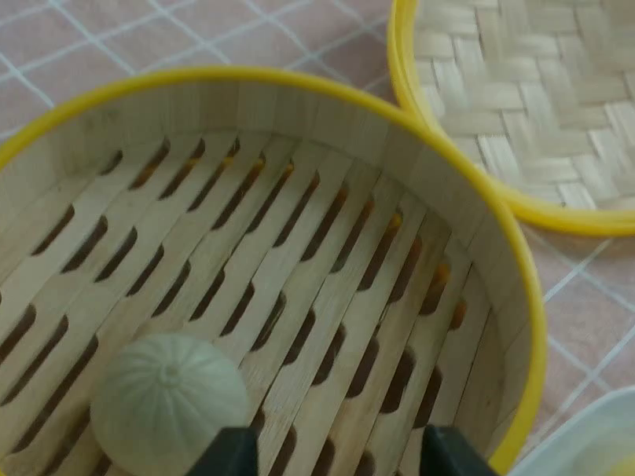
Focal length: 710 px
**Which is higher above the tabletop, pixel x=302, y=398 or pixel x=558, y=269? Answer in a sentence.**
The one that's higher is pixel x=302, y=398.

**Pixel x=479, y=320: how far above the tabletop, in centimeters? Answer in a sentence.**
Measured up from the tabletop, pixel x=479, y=320 is at 3.8 cm.

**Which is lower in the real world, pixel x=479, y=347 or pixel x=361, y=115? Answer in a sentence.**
Of pixel x=479, y=347 and pixel x=361, y=115, pixel x=479, y=347 is lower.

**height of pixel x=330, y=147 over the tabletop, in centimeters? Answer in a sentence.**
Relative to the tabletop, the height of pixel x=330, y=147 is 4.5 cm.

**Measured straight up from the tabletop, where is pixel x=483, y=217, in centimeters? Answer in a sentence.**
Measured up from the tabletop, pixel x=483, y=217 is at 5.9 cm.

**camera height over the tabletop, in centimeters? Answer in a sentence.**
The lens's height over the tabletop is 28.5 cm.

